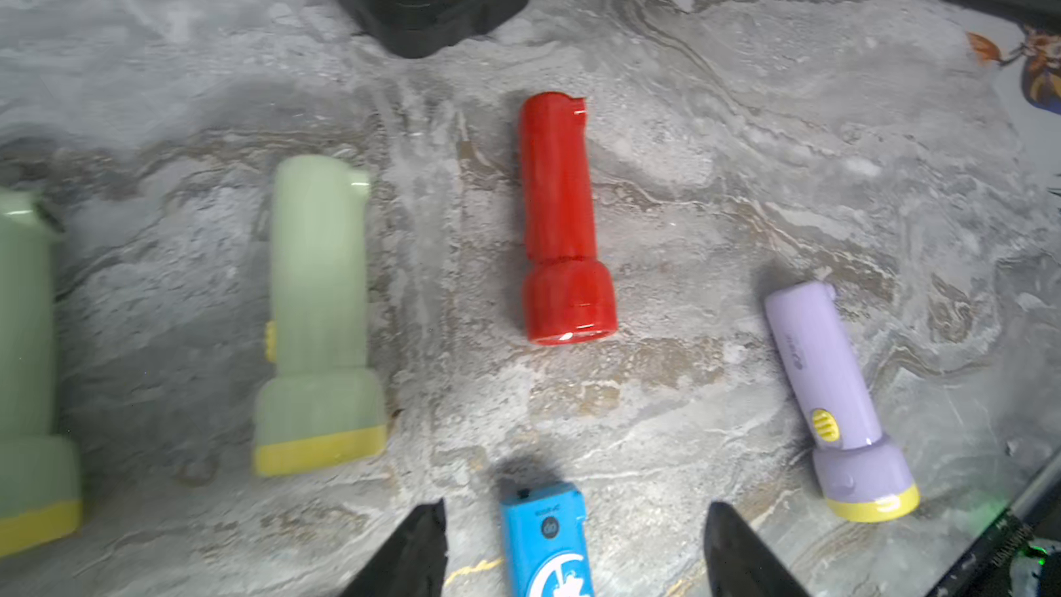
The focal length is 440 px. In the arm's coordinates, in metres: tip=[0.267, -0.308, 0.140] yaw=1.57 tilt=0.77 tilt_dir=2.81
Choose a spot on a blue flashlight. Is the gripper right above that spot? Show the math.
Blue flashlight: pixel (555, 590)
Going straight down, the gripper lands at: (495, 459)
Gap right in the picture: about 0.023 m
Gap up in the picture: about -0.045 m
Picture right, in the arm's axes = (cos(yaw), sin(yaw)) = (cos(1.57), sin(1.57)) = (0.001, 1.000)
Picture up, in the arm's axes = (-sin(yaw), cos(yaw)) = (-1.000, 0.001)
Move = gap right * picture right + gap up * picture up = 0.023 * (0.001, 1.000) + (-0.045) * (-1.000, 0.001) = (0.045, 0.023) m
New position = tip + move = (0.267, -0.308) + (0.045, 0.023) = (0.312, -0.285) m
Length of the move = sqrt(0.045^2 + 0.023^2) = 0.051 m
Lined up (within 0.02 m)? 0.051 >= 0.02, so no
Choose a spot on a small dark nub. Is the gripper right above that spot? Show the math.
Small dark nub: pixel (551, 527)
Going straight down, the gripper lands at: (495, 459)
Gap right in the picture: about 0.021 m
Gap up in the picture: about -0.023 m
Picture right, in the arm's axes = (cos(yaw), sin(yaw)) = (cos(1.57), sin(1.57)) = (0.001, 1.000)
Picture up, in the arm's axes = (-sin(yaw), cos(yaw)) = (-1.000, 0.001)
Move = gap right * picture right + gap up * picture up = 0.021 * (0.001, 1.000) + (-0.023) * (-1.000, 0.001) = (0.023, 0.021) m
New position = tip + move = (0.267, -0.308) + (0.023, 0.021) = (0.290, -0.287) m
Length of the move = sqrt(0.023^2 + 0.021^2) = 0.031 m
Lined up (within 0.02 m)? 0.031 >= 0.02, so no
